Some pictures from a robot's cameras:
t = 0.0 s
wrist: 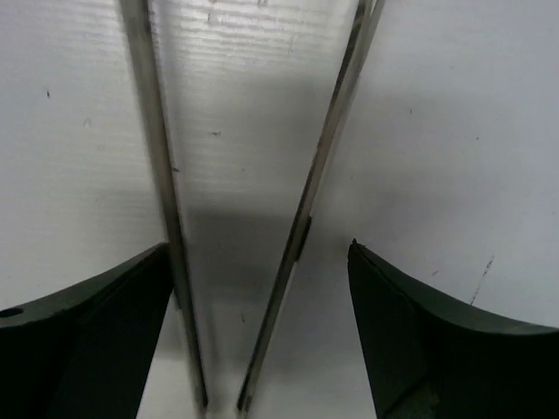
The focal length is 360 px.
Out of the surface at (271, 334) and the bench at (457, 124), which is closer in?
The bench at (457, 124)

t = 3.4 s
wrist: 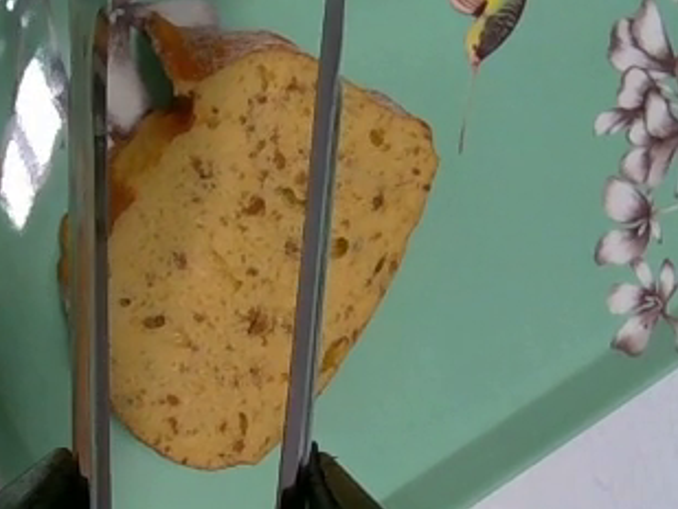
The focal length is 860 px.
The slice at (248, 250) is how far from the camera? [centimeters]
22.6 centimeters

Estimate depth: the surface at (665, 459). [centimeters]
36.4 centimeters

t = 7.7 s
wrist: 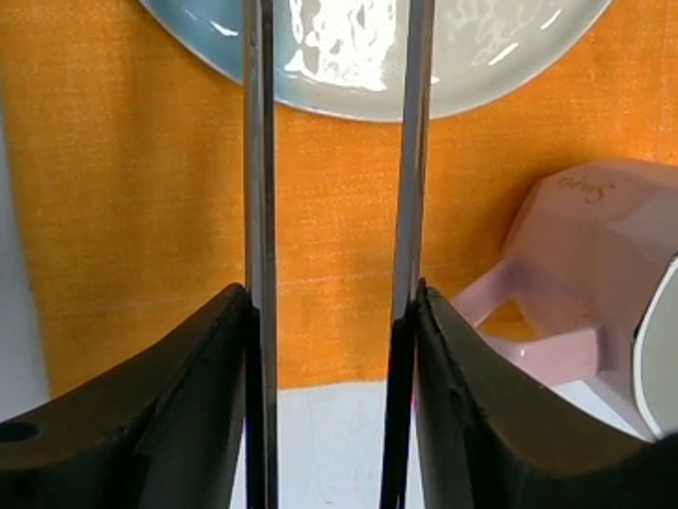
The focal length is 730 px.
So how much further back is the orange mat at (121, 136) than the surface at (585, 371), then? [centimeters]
4.3 centimeters

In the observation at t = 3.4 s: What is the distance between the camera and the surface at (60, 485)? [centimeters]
12.0 centimeters

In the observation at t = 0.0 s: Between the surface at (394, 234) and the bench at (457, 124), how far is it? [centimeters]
4.9 centimeters

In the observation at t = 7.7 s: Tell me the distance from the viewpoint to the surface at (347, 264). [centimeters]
27.9 centimeters

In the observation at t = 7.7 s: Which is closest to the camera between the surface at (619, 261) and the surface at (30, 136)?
The surface at (619, 261)

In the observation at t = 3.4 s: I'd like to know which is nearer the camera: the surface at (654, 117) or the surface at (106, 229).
The surface at (106, 229)

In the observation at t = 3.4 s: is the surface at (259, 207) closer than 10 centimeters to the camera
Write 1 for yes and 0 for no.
0

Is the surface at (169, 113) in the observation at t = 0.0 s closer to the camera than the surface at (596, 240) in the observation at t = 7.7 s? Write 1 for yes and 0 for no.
1

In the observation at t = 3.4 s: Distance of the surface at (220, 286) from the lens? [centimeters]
22.4 centimeters

